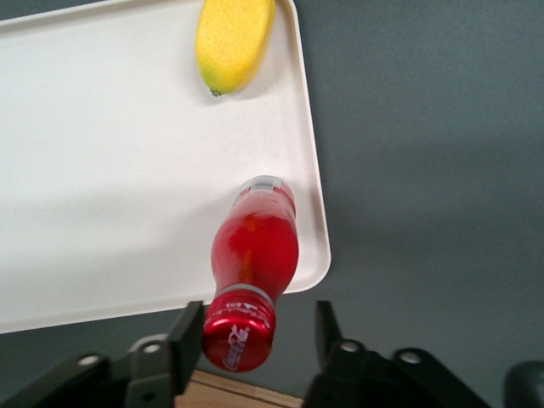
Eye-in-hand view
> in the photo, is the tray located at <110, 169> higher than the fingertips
yes
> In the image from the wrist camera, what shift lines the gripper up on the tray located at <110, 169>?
left: 5.5 inches / up: 2.6 inches
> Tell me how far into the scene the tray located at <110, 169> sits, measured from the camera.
11.5 inches
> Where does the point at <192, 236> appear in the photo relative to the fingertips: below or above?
above
